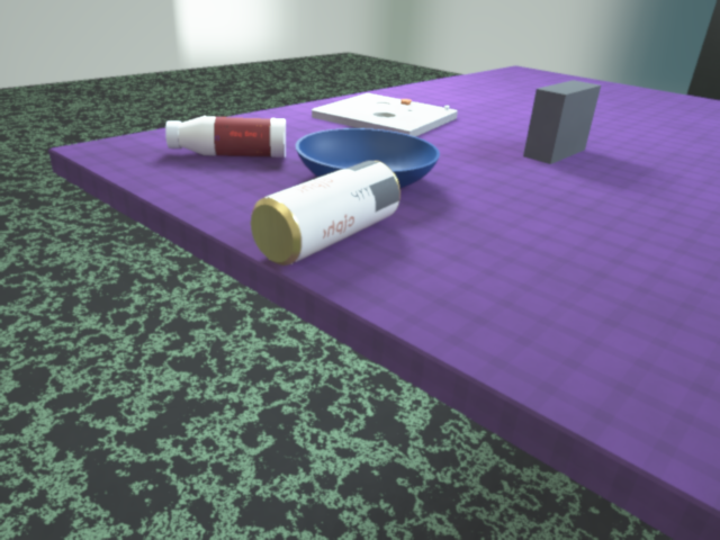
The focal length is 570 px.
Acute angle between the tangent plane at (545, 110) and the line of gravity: 0 degrees
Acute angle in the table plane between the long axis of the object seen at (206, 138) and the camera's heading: 83 degrees
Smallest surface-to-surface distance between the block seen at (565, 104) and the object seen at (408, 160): 15.7 cm
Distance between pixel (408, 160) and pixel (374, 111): 23.1 cm
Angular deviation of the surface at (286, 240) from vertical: 0 degrees
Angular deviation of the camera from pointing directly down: 61 degrees
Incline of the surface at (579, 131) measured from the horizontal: 90 degrees
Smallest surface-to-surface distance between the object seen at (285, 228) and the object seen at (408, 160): 0.5 cm
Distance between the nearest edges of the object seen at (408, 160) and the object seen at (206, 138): 3.0 cm
